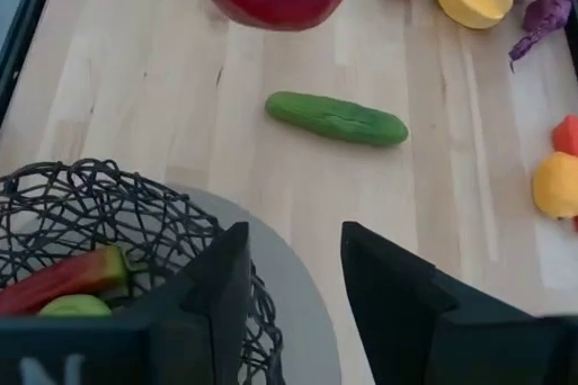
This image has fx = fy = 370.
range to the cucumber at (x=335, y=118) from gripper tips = 31.8 centimetres
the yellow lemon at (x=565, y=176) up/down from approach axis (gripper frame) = 8.0 centimetres down
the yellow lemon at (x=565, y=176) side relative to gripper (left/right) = Right
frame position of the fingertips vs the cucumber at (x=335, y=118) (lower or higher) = Lower
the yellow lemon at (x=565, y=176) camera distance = 39.6 centimetres
